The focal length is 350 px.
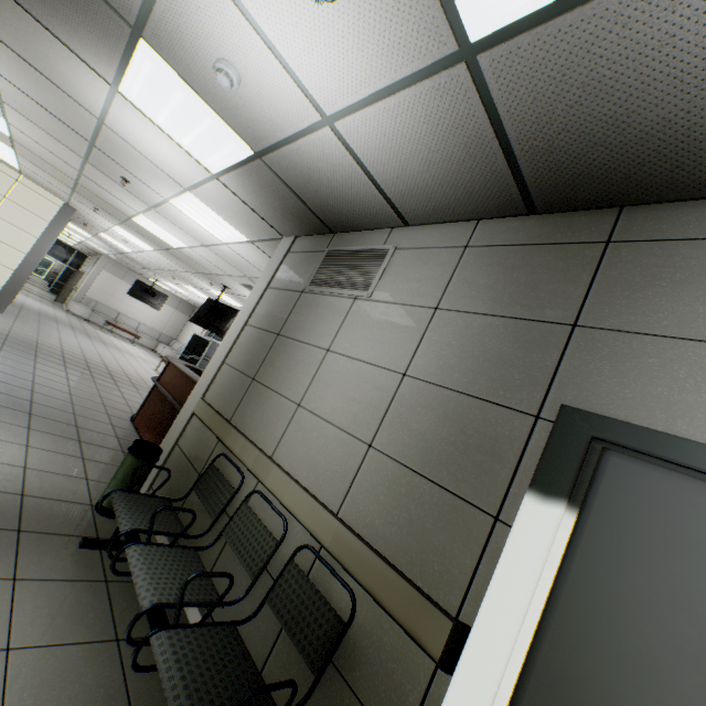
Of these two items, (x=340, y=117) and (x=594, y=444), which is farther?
(x=340, y=117)

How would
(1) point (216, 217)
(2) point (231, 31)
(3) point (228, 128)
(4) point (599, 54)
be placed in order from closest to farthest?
(4) point (599, 54) < (2) point (231, 31) < (3) point (228, 128) < (1) point (216, 217)

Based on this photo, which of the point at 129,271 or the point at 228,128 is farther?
the point at 129,271

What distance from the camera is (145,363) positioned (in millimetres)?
13328

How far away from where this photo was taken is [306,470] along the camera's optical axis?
2.39m

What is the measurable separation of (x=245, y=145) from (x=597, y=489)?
3.29 meters

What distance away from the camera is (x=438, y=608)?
1484 mm

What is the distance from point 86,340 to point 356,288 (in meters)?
12.5

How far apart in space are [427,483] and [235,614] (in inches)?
60.3

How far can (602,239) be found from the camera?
181cm

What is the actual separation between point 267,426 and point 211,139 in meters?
2.53

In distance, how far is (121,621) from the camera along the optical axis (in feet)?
7.04

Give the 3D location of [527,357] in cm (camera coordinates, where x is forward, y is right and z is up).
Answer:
(178, 88, -3)

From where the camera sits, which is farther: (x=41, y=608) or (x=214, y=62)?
(x=214, y=62)

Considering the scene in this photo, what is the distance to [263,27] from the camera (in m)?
1.84

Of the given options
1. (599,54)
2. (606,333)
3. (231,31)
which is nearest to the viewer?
(599,54)

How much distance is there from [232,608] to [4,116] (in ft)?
24.2

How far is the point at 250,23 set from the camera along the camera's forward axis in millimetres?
1867

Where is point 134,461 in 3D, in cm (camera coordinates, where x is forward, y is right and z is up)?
(313, -194, -96)

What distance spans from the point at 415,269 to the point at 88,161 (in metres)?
5.60

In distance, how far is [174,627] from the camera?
5.48 ft

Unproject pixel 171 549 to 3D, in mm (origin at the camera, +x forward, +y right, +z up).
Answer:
(2238, -1151, -1249)

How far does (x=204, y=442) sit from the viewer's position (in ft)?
11.1
